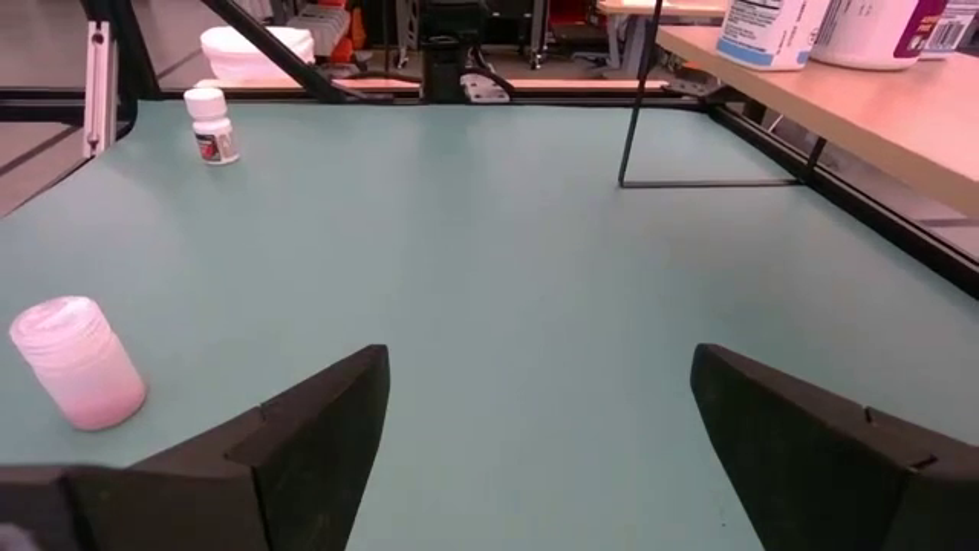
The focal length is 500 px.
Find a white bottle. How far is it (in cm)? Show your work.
Pixel: (202, 98)
Edge pixels: (201, 88), (221, 165)
Apparent size = √((221 - 201)² + (165 - 88)²) = 80 px
True size ≈ 7.2 cm
Distance from the camera = focal length × true size / apparent size = 500 × 7.2 / 80 = 45.0 cm
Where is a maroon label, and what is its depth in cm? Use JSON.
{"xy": [912, 46], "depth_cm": 29.2}
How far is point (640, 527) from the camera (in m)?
0.21
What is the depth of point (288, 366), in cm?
28.0
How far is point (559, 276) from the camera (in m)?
0.36
